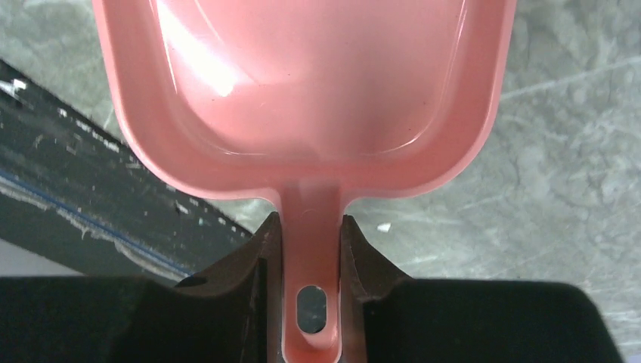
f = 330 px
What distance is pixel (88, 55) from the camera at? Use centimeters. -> 14.5 centimeters.
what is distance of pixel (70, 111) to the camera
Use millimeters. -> 161 millimeters.
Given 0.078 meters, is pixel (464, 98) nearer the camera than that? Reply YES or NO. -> NO.
